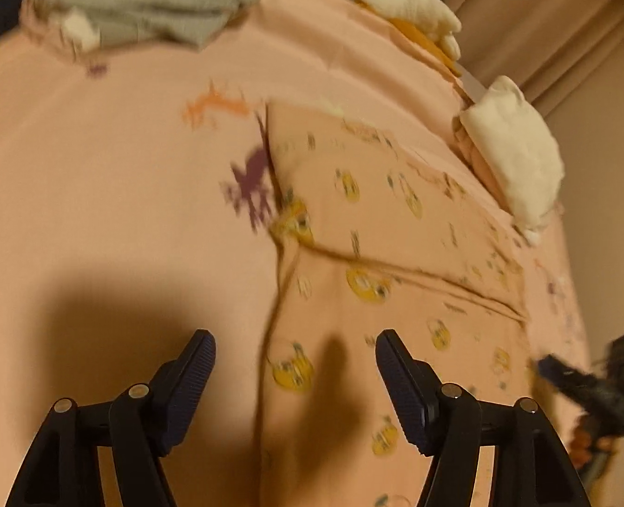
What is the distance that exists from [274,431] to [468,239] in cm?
29.2

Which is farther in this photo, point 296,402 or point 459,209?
point 459,209

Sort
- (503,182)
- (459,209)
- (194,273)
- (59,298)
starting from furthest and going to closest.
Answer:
(503,182) → (459,209) → (194,273) → (59,298)

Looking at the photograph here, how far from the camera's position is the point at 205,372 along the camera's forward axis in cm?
9.3

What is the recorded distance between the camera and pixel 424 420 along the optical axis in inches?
2.58

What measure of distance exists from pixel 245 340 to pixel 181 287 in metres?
0.04

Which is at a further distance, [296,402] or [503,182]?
[503,182]

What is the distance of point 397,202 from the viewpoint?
0.788 feet

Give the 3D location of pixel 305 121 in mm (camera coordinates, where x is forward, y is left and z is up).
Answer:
(240, 5, 120)

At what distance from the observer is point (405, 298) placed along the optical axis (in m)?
0.19

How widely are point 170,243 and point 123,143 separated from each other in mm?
79

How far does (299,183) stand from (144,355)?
0.454ft

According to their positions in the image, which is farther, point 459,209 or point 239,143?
point 459,209

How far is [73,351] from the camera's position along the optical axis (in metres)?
0.08

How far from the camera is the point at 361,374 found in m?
0.14

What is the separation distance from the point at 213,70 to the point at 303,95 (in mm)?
99

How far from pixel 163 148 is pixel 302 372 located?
15.3 cm

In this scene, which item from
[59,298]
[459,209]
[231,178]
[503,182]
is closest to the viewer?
[59,298]

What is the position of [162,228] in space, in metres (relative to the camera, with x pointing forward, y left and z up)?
(0.131, 0.076, 0.013)

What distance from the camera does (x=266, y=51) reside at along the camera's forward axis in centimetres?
29.6

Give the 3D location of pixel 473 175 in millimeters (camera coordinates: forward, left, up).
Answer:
(441, -289, 139)

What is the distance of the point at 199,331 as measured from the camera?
10.1 cm

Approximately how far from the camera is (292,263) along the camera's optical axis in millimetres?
156
